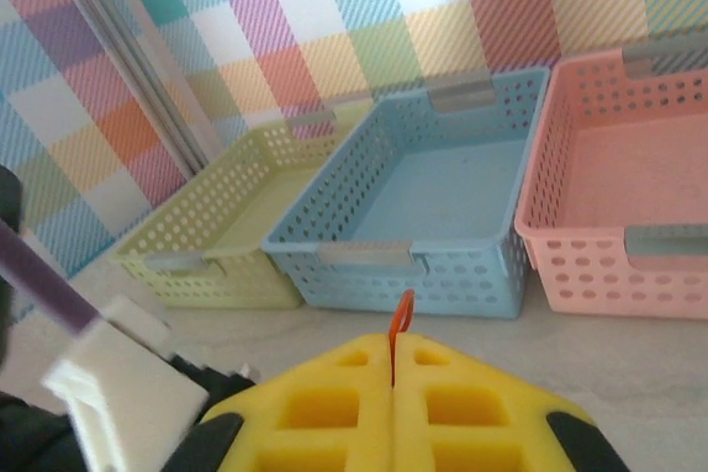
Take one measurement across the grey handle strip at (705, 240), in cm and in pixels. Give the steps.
Real size ≈ 1.6 cm
Edges: (705, 225), (706, 255)
Apparent size = √((706 - 705)² + (255 - 225)²) = 30 px
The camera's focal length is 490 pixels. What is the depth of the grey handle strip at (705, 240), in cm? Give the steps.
Depth = focal length × real size / apparent size = 490 × 1.6 / 30 = 26.1 cm
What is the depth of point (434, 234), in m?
0.469
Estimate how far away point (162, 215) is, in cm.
55.3
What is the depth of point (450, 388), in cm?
7.1
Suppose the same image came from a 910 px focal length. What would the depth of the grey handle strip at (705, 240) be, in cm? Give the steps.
Depth = focal length × real size / apparent size = 910 × 1.6 / 30 = 48.5 cm
